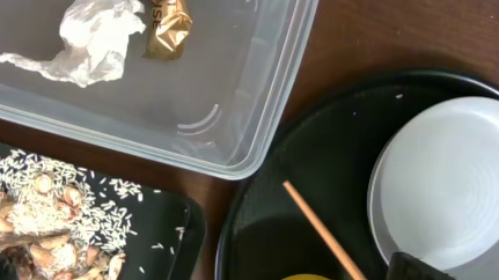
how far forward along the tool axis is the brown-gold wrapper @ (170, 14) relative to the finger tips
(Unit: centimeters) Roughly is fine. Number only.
23
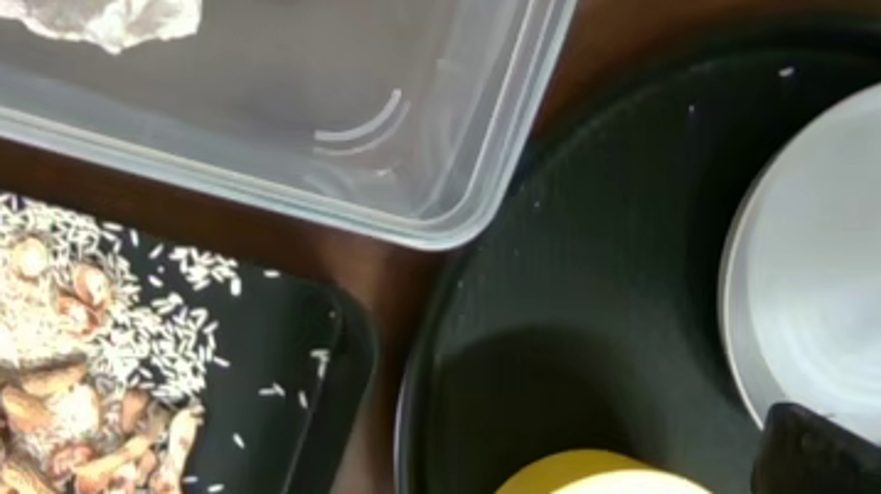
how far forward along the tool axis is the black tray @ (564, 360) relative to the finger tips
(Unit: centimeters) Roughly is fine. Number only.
20
